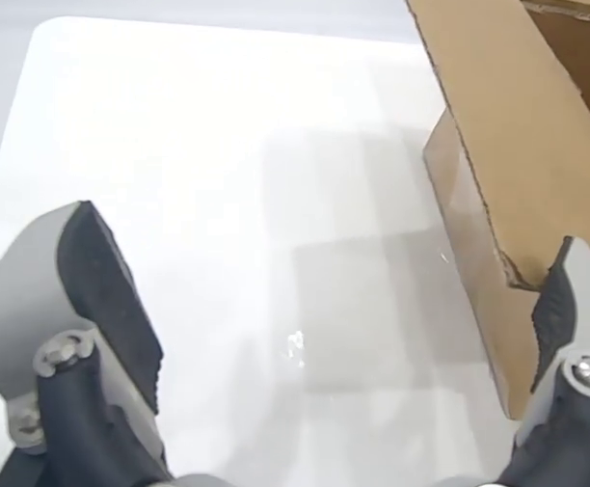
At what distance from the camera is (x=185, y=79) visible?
414 mm

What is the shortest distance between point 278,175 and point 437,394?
202 mm

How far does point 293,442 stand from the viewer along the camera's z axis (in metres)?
0.275

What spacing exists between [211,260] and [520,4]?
0.258m

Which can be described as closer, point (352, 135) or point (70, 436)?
point (70, 436)

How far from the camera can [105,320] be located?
0.304 ft

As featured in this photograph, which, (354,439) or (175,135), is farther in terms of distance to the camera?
(175,135)

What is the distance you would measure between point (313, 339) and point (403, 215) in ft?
0.441

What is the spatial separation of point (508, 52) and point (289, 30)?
144.8 cm

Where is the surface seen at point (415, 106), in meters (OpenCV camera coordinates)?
(0.122, -0.138, 0.449)

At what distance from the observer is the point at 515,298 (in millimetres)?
289

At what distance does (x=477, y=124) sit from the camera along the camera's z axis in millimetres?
182

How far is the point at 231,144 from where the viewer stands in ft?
1.258

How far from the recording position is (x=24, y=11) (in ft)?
4.408

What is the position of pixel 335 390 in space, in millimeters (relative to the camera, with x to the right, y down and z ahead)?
(26, 92, 294)

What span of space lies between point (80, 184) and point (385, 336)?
0.800 ft

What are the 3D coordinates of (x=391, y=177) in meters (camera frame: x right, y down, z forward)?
(0.085, -0.057, 0.395)

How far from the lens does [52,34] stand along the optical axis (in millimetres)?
414

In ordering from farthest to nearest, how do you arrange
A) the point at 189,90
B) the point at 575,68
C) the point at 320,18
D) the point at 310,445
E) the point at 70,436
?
the point at 320,18 > the point at 189,90 > the point at 575,68 > the point at 310,445 > the point at 70,436

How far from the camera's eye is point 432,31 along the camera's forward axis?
0.669 ft

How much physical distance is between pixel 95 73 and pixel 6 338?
0.378 metres

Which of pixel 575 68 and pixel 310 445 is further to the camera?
pixel 575 68

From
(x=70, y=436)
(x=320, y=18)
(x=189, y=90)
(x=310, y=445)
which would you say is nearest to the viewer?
(x=70, y=436)
